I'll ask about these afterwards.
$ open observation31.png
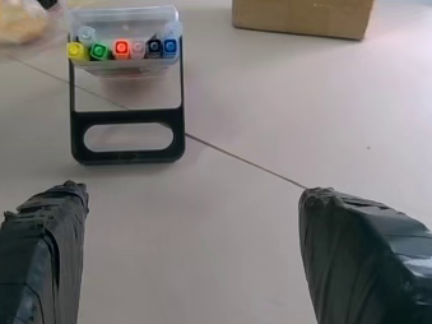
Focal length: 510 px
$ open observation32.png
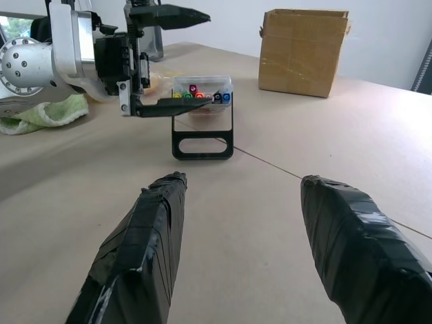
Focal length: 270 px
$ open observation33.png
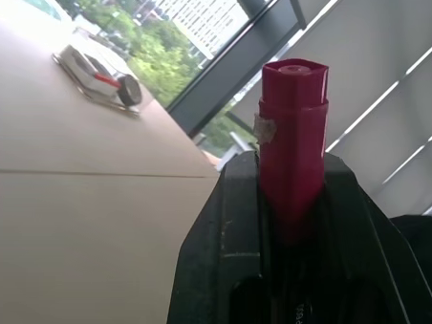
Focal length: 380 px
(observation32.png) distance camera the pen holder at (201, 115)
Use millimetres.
414 millimetres from the camera.
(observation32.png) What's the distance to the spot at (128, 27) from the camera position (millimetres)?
It's about 256 millimetres away.
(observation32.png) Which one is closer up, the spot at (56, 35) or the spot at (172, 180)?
The spot at (172, 180) is closer.
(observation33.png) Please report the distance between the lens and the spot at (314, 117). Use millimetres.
I'd say 64 millimetres.
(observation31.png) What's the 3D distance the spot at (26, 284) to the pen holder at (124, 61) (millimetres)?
Close to 283 millimetres.
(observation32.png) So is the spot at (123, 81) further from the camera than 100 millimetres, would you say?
yes
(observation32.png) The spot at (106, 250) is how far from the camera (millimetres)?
It's roughly 61 millimetres from the lens.
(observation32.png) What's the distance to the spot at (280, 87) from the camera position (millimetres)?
That's 506 millimetres.
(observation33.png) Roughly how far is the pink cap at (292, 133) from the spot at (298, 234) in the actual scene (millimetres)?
About 19 millimetres, straight-line.
